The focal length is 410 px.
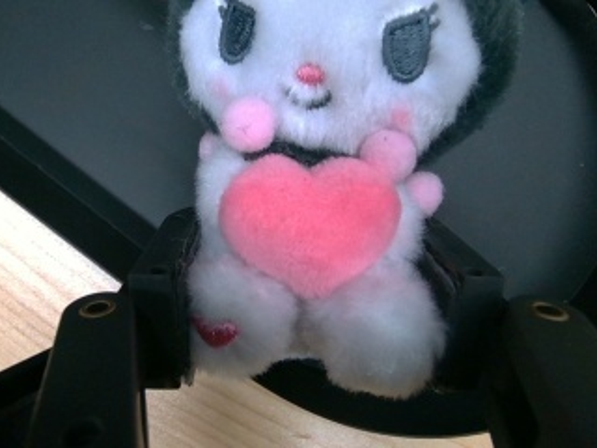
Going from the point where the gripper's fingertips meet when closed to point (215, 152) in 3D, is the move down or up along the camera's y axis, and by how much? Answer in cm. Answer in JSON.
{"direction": "up", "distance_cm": 2.0}

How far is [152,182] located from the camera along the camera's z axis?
127 mm

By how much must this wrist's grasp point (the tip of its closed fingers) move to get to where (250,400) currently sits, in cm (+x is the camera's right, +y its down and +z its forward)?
(-1.5, 5.3, 2.4)

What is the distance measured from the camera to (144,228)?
5.04 inches

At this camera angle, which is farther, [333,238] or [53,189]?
[53,189]

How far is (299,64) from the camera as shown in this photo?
6.2 cm

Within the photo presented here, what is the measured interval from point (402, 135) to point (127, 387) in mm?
53

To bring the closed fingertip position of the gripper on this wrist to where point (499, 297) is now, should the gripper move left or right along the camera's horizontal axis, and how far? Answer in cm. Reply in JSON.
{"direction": "right", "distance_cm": 3.6}

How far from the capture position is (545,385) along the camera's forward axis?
0.06 metres

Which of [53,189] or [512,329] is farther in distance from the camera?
[53,189]

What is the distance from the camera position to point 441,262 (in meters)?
0.08

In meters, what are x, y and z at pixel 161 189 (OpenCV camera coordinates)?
(-0.044, -0.011, 0.128)

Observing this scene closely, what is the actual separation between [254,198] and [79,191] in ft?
0.30

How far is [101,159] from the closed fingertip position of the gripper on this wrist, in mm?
69

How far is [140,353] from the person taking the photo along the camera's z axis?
0.06m

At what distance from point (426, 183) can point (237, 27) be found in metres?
0.04

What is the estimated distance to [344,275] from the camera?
0.06m

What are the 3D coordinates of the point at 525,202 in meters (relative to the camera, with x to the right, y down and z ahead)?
(0.074, -0.007, 0.140)

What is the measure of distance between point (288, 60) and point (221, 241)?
31 millimetres

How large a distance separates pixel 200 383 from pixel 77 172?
3.17 inches

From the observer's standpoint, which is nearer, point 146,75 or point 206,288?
point 206,288

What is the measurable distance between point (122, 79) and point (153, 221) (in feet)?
0.15

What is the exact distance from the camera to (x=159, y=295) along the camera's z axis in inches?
2.62

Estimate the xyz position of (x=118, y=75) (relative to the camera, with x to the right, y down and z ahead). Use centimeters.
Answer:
(-5.8, -4.7, 12.5)

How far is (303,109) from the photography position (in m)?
0.06
